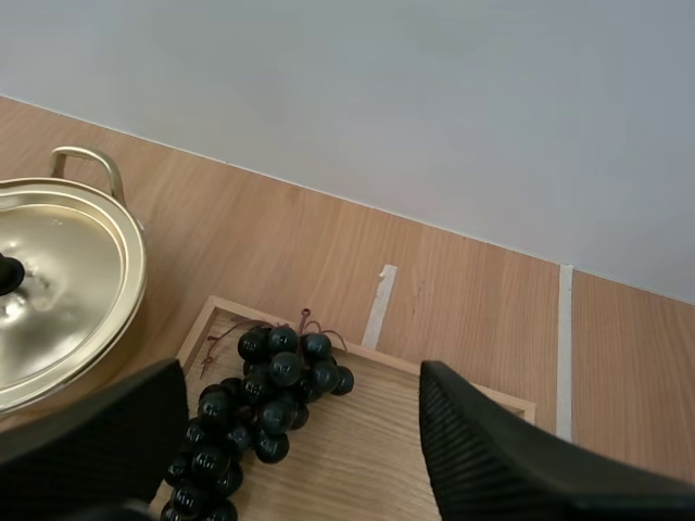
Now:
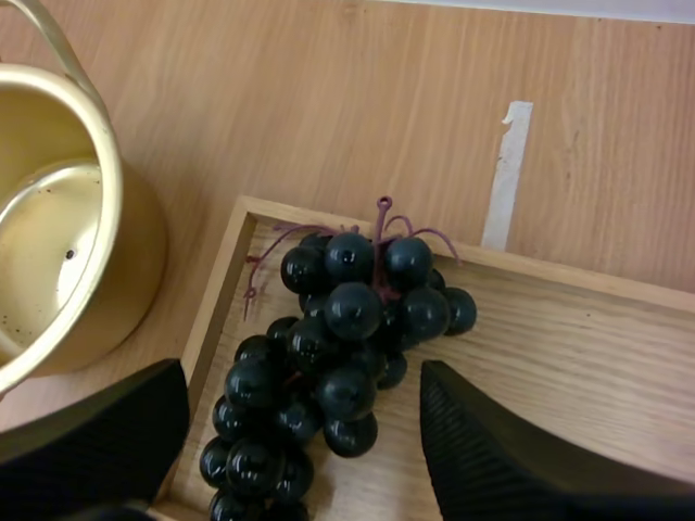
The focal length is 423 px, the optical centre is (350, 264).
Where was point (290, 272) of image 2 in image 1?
[244, 346]
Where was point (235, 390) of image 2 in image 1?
[205, 411]
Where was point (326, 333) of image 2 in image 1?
[267, 381]
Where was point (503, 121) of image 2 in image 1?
[379, 274]
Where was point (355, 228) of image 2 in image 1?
[286, 325]
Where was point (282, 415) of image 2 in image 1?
[229, 434]
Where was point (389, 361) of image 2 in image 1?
[298, 410]
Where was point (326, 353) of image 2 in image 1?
[265, 393]
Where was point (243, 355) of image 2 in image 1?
[208, 394]
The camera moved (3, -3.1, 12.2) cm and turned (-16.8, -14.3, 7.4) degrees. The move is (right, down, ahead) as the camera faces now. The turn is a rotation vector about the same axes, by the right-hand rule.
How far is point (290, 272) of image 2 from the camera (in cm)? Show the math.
In image 1: (244, 346)
Lens distortion: small
With the camera's turn undone = (244, 346) rotated by (16.8, 14.3, -7.4) degrees = (356, 226)
Disparity in x = 356 - 290 = 66 px
Pixels from centre = 356 - 350 = 6 px
Depth = (focal length · move right - pixels from centre · move ahead) / disparity = (423 · 3 - 6 · 12.2) / 66 = (1269 - 73.2) / 66 = 1195.8 / 66 = 18.1 cm
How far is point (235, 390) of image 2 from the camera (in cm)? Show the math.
In image 1: (205, 411)
Lens distortion: small
With the camera's turn undone = (205, 411) rotated by (16.8, 14.3, -7.4) degrees = (331, 287)
Disparity in y = 287 - 390 = -103 px
Pixels from centre = 287 - 264 = 23 px
Depth = (focal length · move down - pixels from centre · move ahead) / disparity = (423 · (-3.1) - 23 · 12.2) / (-103) = (-1311.3 - 280.6) / (-103) = -1591.9 / (-103) = 15.5 cm
